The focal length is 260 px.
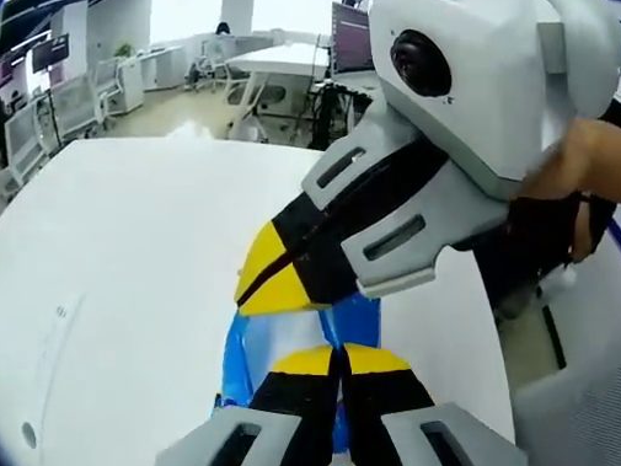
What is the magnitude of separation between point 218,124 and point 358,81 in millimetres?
2253

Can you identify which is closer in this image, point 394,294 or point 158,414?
point 158,414

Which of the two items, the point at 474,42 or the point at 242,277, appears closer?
the point at 474,42

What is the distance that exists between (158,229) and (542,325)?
1.828 m

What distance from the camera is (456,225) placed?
0.269ft

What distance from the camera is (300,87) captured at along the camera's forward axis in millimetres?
2123

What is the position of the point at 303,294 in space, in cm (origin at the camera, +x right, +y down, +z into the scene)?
(-0.3, 2.5, 10.6)

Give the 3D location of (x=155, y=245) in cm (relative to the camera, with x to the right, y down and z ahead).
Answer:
(-22.6, 1.8, 33.0)

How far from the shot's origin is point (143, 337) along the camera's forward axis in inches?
9.25

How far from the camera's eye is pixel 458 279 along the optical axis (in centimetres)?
32.9

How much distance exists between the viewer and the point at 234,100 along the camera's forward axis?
1.892m

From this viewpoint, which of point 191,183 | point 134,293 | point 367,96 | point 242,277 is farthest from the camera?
point 367,96

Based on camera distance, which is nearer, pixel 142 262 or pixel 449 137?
pixel 449 137

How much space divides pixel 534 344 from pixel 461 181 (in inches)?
62.87

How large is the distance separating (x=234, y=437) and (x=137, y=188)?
50.3cm

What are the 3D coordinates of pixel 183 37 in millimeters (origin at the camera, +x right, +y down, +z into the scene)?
(-2326, -3316, 3148)

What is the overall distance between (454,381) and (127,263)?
17.46 inches

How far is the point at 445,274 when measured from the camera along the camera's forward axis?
334mm

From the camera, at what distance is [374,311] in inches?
5.28

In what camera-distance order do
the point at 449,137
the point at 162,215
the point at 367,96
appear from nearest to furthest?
the point at 449,137, the point at 162,215, the point at 367,96

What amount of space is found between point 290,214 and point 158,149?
57.3cm

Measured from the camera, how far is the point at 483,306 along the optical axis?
11.64 inches

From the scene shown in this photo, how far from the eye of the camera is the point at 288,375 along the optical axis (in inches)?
3.09
